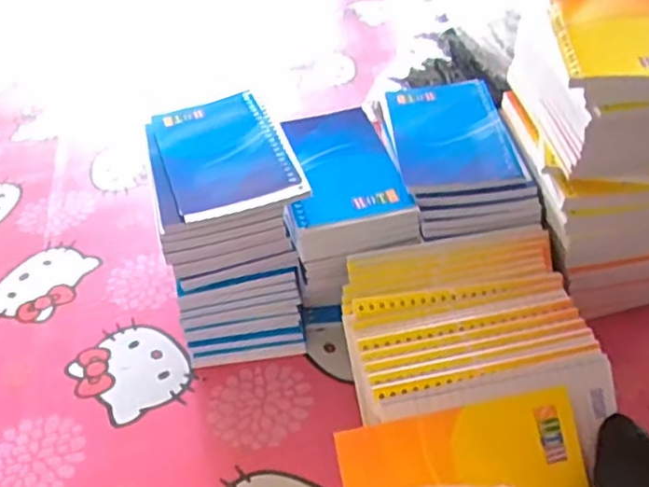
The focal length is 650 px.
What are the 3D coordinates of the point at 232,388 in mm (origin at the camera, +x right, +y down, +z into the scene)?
(-62, 98, 439)

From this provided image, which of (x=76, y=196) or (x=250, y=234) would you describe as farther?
(x=76, y=196)

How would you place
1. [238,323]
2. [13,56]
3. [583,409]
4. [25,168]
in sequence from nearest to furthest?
[583,409] → [238,323] → [25,168] → [13,56]

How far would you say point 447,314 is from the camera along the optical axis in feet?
1.287

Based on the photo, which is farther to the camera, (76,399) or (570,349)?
(76,399)

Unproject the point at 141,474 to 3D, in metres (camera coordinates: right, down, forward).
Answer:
(-0.112, 0.141, 0.398)

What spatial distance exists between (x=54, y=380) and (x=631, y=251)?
40.1 centimetres

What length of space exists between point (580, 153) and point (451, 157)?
0.109 meters

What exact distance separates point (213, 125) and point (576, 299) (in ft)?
0.927

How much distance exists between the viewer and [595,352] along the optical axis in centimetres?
36.8

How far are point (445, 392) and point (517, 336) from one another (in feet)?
0.187

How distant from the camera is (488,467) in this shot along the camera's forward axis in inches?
13.97

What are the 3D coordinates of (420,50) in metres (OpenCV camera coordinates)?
(0.097, -0.196, 0.669)

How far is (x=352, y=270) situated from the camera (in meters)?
0.428

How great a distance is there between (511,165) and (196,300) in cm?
23.2

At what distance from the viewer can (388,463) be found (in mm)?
351

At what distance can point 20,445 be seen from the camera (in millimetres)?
417

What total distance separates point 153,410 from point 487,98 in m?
0.335

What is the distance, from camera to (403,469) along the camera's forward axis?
35.2 centimetres

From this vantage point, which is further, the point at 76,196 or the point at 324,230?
the point at 76,196

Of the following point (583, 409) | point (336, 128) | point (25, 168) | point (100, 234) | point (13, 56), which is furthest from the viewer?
point (13, 56)

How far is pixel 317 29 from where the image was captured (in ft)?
2.794

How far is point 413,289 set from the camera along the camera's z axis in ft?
1.332
